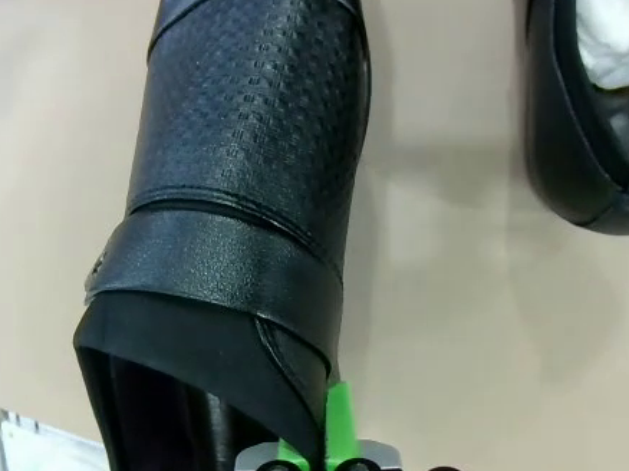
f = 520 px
pixel (437,388) distance from lens	10.4 inches.
camera depth of pixel (359,302)	10.5 inches.
camera range to pixel (145,151)	5.4 inches.
pixel (464,84) depth	9.6 inches.
deeper object, pixel (81,117) vs pixel (448,150)	Pixel (81,117).
